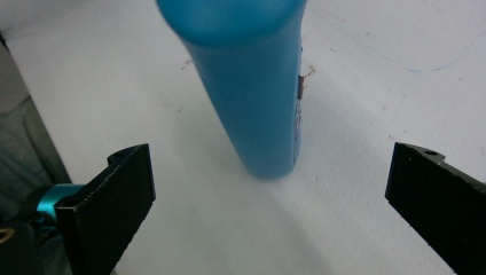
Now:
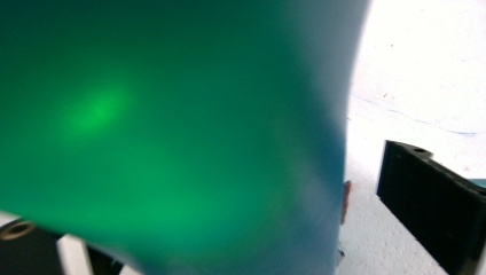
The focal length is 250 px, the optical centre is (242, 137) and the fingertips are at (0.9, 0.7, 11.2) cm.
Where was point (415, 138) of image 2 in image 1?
[378, 70]
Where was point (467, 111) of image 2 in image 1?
[422, 53]
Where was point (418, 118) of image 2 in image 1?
[386, 56]
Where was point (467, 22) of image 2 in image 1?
out of view
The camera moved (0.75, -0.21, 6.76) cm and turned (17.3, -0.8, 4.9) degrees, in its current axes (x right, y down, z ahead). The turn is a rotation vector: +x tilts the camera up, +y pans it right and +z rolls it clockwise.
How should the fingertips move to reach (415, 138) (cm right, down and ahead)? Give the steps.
Match in image 1: (378, 70)
Lens distortion: small
With the camera's turn undone = (378, 70) rotated by (-17.3, 0.8, -4.9) degrees = (374, 136)
Shift in x = 374 - 415 = -41 px
Pixels from centre = 374 - 242 = 132 px
Depth = (focal length * move right - pixels from centre * move ahead) / shift = (250 * 0.75 - 132 * 6.76) / (-41) = (187.5 - 892.32) / (-41) = -704.82 / (-41) = 17.2 cm
Right of the camera = (x - centre x) * depth / focal length = (415 - 242) * 17.2 / 250 = 11.9 cm
Down from the camera = (y - centre y) * depth / focal length = (138 - 137) * 17.2 / 250 = 0.1 cm
Offset = (right, down, depth) - fingertips = (11.9, 0.1, 17.2) - (0.9, 0.7, 11.2) = (11.0, -0.6, 6.0) cm
Would the fingertips close on that exact spot? no
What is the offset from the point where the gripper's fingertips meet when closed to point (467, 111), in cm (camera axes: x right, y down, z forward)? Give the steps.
Match in image 1: (422, 53)
Lens distortion: small
With the camera's turn undone = (422, 53) rotated by (-17.3, 0.8, -4.9) degrees = (412, 117)
Shift in x = 412 - 467 = -55 px
Pixels from centre = 412 - 242 = 170 px
Depth = (focal length * move right - pixels from centre * move ahead) / shift = (250 * 0.75 - 170 * 6.76) / (-55) = (187.5 - 1149.2) / (-55) = -961.7 / (-55) = 17.5 cm
Right of the camera ~ 15.9 cm
Down from the camera ~ -1.8 cm
Offset = (right, down, depth) - fingertips = (15.9, -1.8, 17.5) - (0.9, 0.7, 11.2) = (15.0, -2.5, 6.3) cm
Would the fingertips close on that exact spot? no
